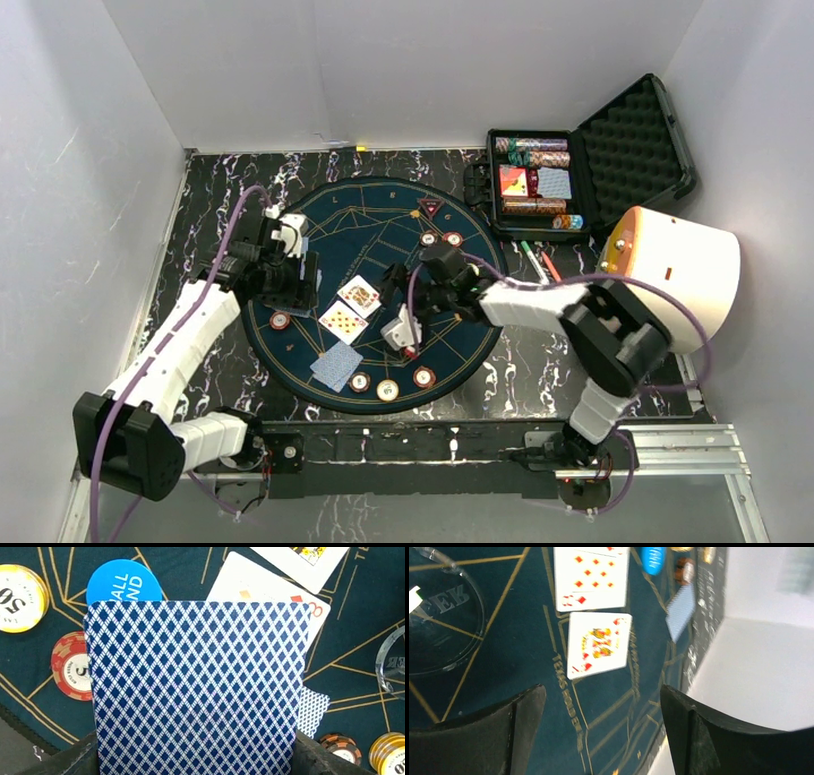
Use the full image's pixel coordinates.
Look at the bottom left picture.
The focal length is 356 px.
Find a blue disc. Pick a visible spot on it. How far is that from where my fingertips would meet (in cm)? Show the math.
Where the fingertips would meet: at (201, 724), depth ≈ 14.9 cm
Blue disc: at (123, 582), depth ≈ 23.3 cm
Forward = object depth − fingertip depth = 23.3 − 14.9 = 8.4 cm
Right of the fingertips ≈ -5.3 cm
Down from the fingertips ≈ -8.3 cm
Distance = √(forward² + right² + down²) = √(8.4² + (-5.3)² + (-8.3)²) = 12.9 cm
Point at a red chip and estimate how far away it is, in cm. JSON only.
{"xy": [71, 666], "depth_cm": 23.6}
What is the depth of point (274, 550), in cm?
24.4
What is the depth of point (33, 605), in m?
0.22
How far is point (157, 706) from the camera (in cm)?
10.6
